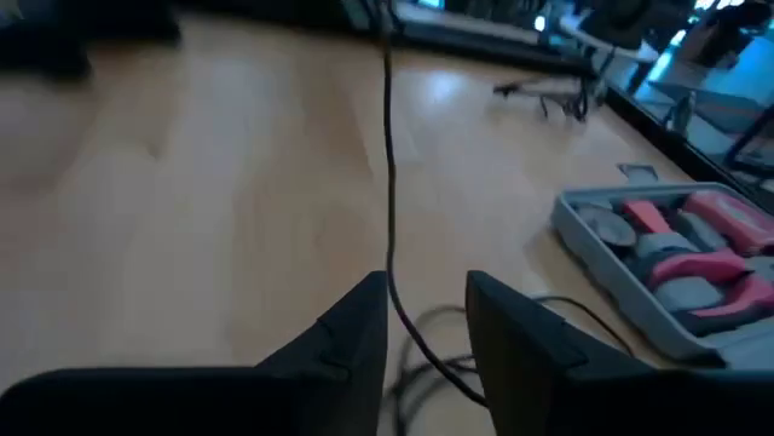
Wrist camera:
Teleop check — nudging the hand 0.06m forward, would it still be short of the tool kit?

Yes

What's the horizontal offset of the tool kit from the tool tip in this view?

It comes to 0.176m to the right.

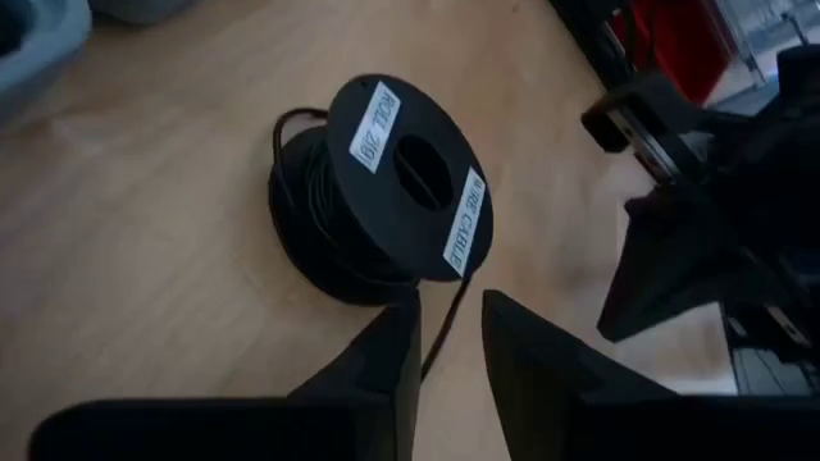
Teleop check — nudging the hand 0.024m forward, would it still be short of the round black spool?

No

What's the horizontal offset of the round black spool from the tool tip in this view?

It comes to 0.023m to the left.

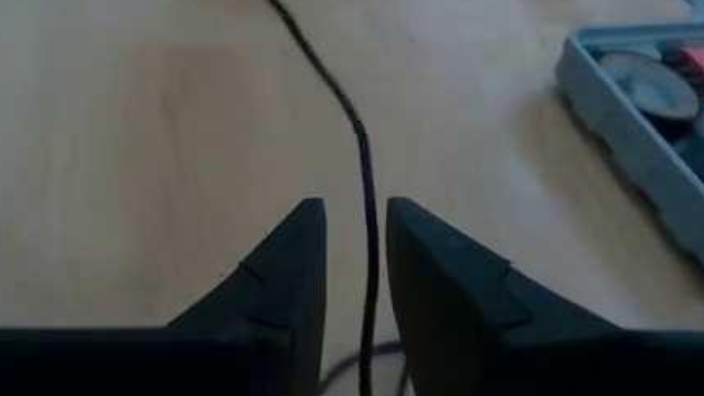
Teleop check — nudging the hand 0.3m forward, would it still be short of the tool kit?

No

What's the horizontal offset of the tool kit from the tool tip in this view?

It comes to 0.156m to the right.

